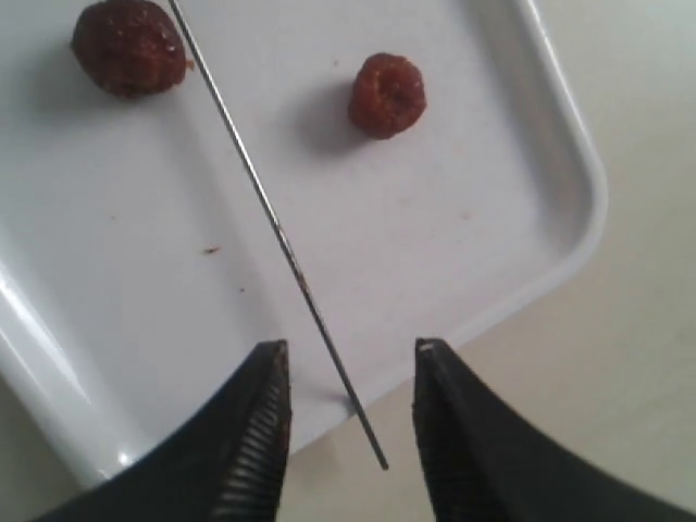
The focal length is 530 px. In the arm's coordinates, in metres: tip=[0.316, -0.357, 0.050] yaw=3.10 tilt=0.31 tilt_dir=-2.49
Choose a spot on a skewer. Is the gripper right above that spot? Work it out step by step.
Skewer: at (284, 241)
Where the gripper would land: (306, 302)
Offset right in the picture: about -0.007 m
Offset up in the picture: about 0.021 m
Picture right, in the arm's axes = (cos(yaw), sin(yaw)) = (cos(3.10), sin(3.10)) = (-0.999, 0.042)
Picture up, in the arm's axes = (-sin(yaw), cos(yaw)) = (-0.042, -0.999)
Move = offset right * picture right + offset up * picture up = -0.007 * (-0.999, 0.042) + 0.021 * (-0.042, -0.999) = (0.006, -0.021) m
Goal = tip + move = (0.316, -0.357) + (0.006, -0.021) = (0.322, -0.378) m
Distance to move = sqrt(0.006^2 + (-0.021)^2) = 0.022 m
Lined up (within 0.02 m)? 0.022 >= 0.02, so no
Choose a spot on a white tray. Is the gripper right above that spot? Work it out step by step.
White tray: at (431, 231)
Where the gripper would land: (306, 302)
Offset right in the picture: about 0.044 m
Offset up in the picture: about 0.023 m
Picture right, in the arm's axes = (cos(yaw), sin(yaw)) = (cos(3.10), sin(3.10)) = (-0.999, 0.042)
Picture up, in the arm's axes = (-sin(yaw), cos(yaw)) = (-0.042, -0.999)
Move = offset right * picture right + offset up * picture up = 0.044 * (-0.999, 0.042) + 0.023 * (-0.042, -0.999) = (-0.045, -0.021) m
Goal = tip + move = (0.316, -0.357) + (-0.045, -0.021) = (0.271, -0.378) m
Distance to move = sqrt((-0.045)^2 + (-0.021)^2) = 0.050 m
Lined up (within 0.02 m)? 0.050 >= 0.02, so no
